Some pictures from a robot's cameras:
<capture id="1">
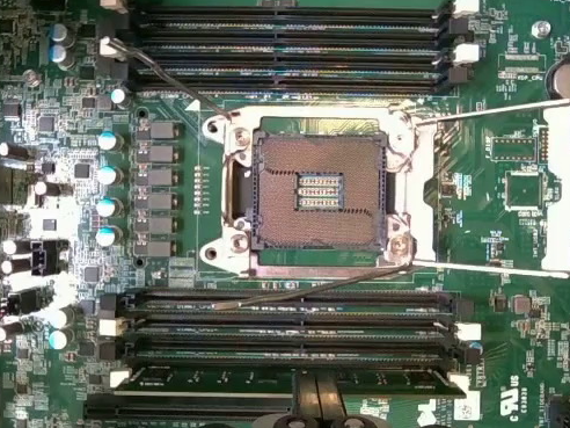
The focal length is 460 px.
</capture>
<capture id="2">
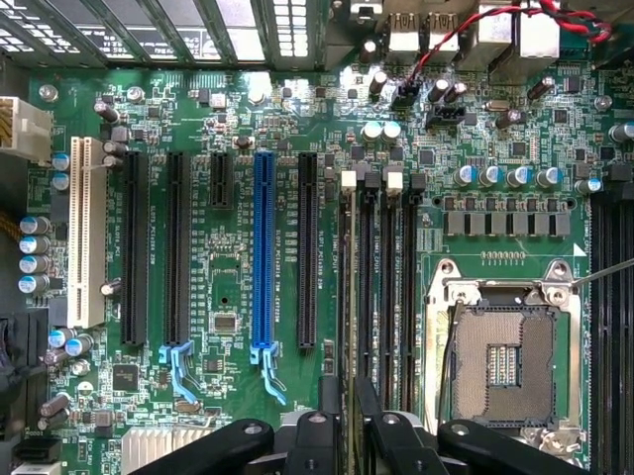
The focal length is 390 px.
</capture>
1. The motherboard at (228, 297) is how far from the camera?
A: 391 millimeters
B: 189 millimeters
B
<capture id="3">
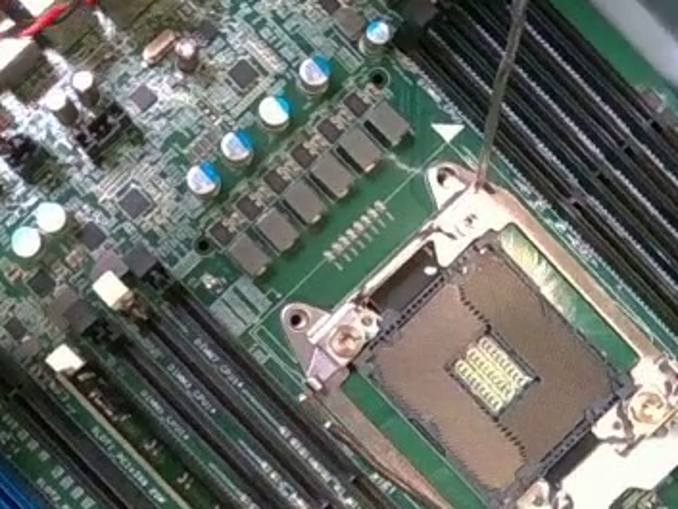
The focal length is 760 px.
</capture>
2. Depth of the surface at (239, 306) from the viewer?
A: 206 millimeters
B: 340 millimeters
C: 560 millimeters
A
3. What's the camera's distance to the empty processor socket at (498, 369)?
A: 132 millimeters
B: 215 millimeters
B
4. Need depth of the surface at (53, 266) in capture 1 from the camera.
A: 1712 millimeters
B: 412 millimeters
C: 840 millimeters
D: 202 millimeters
D
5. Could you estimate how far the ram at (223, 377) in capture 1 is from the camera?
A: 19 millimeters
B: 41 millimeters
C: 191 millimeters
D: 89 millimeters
C
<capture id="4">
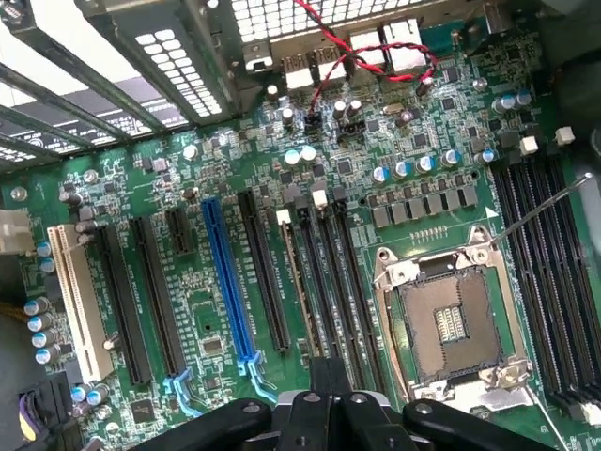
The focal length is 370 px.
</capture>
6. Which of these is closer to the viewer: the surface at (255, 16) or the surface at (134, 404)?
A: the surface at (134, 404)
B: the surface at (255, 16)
B
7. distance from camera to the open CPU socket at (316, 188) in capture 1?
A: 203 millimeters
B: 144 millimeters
A
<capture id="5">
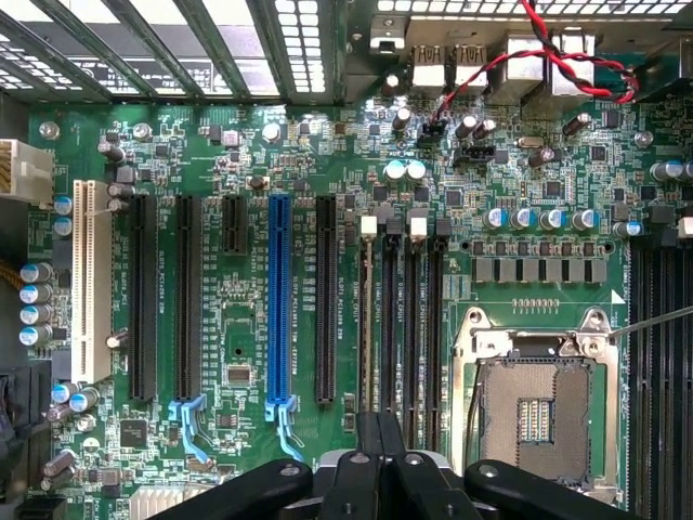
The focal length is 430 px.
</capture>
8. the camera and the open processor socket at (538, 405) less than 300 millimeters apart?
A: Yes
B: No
A
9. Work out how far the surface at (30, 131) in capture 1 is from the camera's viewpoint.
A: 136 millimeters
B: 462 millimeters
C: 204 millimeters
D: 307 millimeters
C
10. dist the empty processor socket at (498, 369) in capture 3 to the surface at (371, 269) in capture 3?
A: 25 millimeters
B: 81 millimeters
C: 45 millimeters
C
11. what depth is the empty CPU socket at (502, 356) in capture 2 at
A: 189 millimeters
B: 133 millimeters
A
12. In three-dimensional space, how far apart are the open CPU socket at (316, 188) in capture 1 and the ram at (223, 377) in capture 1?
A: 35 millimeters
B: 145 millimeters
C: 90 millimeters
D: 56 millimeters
C
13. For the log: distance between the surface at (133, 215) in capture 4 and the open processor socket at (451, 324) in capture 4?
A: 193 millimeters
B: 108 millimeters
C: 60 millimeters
A
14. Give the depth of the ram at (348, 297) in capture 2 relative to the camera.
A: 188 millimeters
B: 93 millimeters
A
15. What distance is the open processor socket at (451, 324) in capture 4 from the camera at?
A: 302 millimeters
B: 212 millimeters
B
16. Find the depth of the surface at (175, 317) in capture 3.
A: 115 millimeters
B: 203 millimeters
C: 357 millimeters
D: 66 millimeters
B
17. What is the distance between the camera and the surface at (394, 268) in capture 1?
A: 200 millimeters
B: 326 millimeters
A
